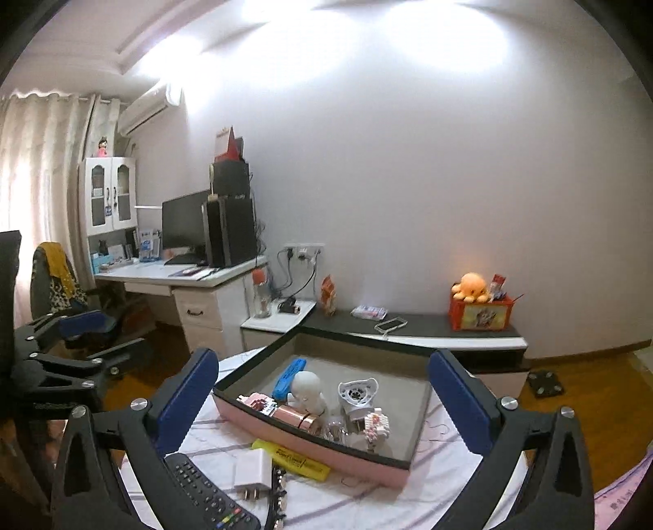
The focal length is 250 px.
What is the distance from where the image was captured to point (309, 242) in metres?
1.465

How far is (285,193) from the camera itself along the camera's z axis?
4.677 ft

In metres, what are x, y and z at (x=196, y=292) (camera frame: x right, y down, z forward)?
(-0.603, 0.063, 1.108)

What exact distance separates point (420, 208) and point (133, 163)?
2.510 meters

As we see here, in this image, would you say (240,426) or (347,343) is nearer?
(240,426)

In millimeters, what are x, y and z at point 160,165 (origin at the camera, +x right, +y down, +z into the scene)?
(-1378, -973, 1668)

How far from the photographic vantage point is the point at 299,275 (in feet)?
5.008

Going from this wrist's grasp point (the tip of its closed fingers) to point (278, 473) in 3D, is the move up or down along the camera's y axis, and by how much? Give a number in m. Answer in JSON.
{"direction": "down", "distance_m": 0.190}

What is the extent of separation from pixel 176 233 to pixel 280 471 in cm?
172.0

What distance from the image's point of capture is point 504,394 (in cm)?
94.1

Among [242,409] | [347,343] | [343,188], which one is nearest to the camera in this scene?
[242,409]

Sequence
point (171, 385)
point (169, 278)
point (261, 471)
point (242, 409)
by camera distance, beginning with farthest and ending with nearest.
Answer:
point (169, 278) > point (242, 409) > point (261, 471) > point (171, 385)

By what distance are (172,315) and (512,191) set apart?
2802 millimetres

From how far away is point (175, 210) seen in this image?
1.509m

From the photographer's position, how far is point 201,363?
0.092 m

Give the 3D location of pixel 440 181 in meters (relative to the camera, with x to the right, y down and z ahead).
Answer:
(0.637, -0.523, 1.161)

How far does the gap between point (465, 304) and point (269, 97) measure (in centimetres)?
166.3

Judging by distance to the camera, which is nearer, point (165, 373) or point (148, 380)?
point (148, 380)

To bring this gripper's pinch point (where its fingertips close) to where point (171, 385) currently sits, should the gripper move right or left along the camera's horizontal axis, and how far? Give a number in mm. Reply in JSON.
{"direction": "left", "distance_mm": 57}

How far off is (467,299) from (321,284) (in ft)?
2.743

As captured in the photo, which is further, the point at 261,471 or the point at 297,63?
the point at 297,63

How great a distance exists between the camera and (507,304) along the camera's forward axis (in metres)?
1.008

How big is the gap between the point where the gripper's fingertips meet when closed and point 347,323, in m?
1.218

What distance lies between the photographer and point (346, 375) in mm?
421

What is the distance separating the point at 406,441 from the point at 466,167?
134.1cm

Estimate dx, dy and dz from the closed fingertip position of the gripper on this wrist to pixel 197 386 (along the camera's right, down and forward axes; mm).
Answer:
(-51, 7, -43)

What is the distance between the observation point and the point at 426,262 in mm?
1300
